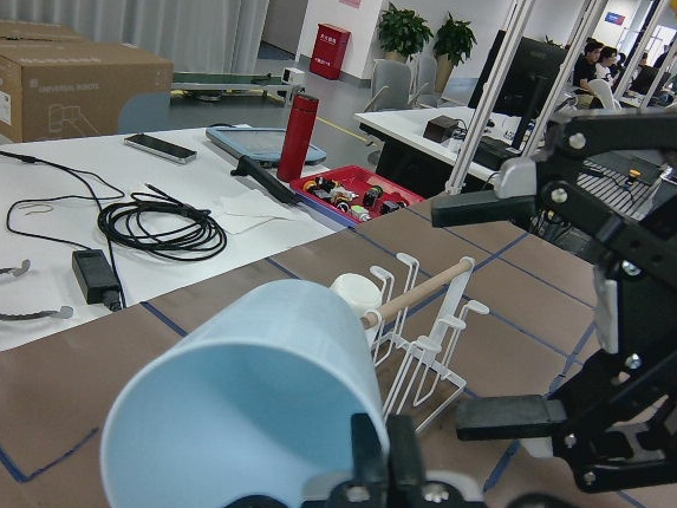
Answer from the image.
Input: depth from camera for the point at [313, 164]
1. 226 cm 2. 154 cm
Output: 2
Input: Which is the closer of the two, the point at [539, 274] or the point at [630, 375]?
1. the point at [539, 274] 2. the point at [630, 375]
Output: 2
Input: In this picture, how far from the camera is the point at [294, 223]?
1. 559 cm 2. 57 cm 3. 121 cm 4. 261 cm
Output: 3
